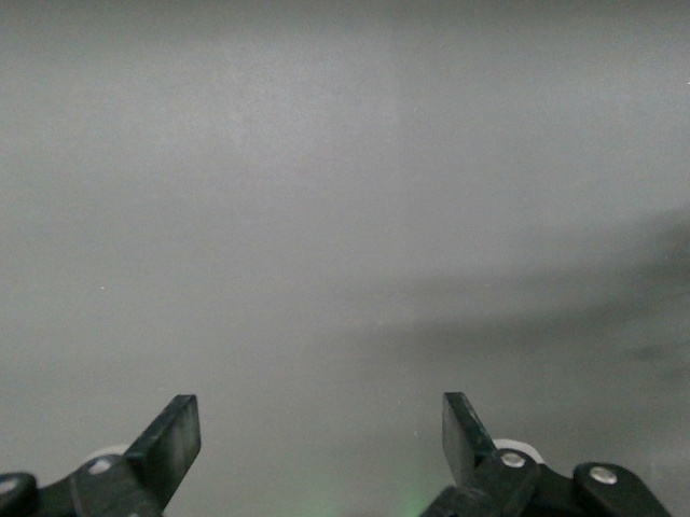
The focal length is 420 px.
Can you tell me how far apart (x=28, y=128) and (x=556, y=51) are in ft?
2.271

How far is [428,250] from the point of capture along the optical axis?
0.572m

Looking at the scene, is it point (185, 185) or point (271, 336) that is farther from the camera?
point (271, 336)

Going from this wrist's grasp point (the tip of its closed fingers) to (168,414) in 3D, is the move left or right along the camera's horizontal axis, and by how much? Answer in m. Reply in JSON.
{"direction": "left", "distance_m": 0.047}

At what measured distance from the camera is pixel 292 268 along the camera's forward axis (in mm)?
581

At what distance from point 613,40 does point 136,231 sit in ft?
2.194

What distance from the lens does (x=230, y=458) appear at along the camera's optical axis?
0.641 m

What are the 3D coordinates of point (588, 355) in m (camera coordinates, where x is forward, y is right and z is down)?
(0.598, 0.346, 0.134)

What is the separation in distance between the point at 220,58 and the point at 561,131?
0.448 m

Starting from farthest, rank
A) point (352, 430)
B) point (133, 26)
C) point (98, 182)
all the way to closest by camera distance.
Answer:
point (352, 430), point (98, 182), point (133, 26)

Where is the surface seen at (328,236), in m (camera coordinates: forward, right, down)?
(0.571, -0.027, -0.036)

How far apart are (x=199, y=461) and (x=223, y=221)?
14.86 inches

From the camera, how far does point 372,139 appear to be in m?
0.545

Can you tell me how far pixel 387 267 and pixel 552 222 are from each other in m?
0.231

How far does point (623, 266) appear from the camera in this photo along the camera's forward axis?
572 millimetres

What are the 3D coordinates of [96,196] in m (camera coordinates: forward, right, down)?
(0.566, -0.344, -0.091)

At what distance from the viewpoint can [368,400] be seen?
618mm

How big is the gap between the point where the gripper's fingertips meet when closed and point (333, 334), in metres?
0.437

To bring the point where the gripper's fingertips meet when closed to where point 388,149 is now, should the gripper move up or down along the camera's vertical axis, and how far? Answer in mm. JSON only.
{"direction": "up", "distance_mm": 212}

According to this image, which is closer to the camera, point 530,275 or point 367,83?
point 367,83

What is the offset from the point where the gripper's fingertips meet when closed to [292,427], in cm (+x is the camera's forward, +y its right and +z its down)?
(46.5, -7.4, 18.6)

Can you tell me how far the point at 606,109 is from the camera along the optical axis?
53.2 cm

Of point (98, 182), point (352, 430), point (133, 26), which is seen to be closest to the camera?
point (133, 26)

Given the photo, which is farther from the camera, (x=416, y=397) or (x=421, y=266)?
(x=416, y=397)

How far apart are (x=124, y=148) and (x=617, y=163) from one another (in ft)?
2.141

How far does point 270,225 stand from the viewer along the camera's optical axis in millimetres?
570

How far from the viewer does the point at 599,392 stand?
0.609 m
